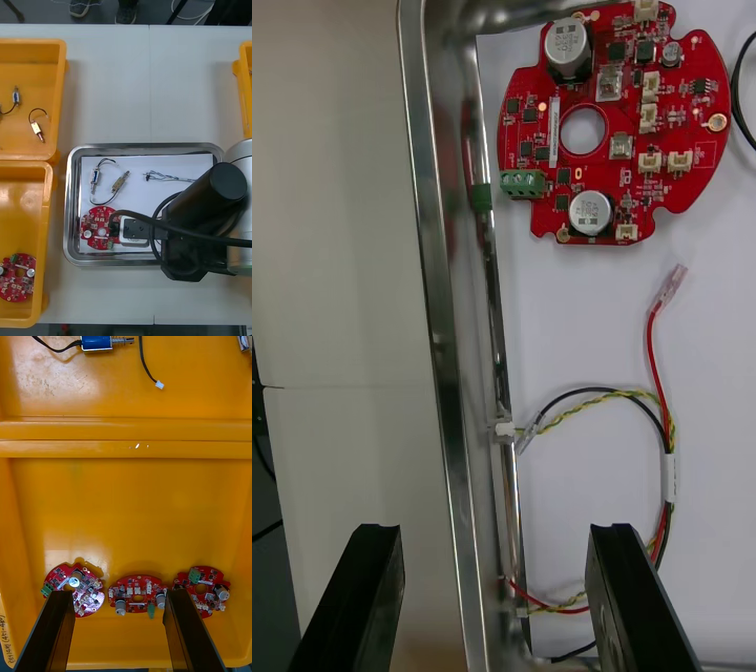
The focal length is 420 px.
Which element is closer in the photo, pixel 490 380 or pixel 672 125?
pixel 672 125

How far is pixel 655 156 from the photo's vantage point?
6.21 inches

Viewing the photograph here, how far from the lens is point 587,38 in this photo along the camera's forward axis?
149 millimetres

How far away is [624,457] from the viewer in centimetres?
19.2

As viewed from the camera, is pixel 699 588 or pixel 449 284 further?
pixel 699 588

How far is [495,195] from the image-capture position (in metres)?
0.185

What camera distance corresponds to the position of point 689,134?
155 millimetres

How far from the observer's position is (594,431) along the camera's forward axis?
192 mm

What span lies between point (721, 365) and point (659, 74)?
120 mm

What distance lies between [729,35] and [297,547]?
323 mm

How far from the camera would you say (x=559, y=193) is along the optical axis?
0.571 ft

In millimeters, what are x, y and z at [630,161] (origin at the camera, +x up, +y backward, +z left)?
(69, -162, -53)

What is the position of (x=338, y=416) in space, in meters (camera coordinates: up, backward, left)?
(-0.043, -0.217, 0.082)

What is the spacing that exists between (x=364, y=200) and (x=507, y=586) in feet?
0.666

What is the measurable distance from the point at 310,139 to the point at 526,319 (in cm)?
13.5

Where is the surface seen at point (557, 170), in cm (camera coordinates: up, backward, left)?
(6.9, -17.3, -2.6)

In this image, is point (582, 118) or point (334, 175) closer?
point (582, 118)

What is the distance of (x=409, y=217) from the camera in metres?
0.195

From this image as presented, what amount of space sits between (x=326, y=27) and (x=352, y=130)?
4.6 centimetres

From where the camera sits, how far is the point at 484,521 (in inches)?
7.34

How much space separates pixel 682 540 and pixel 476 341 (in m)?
0.135
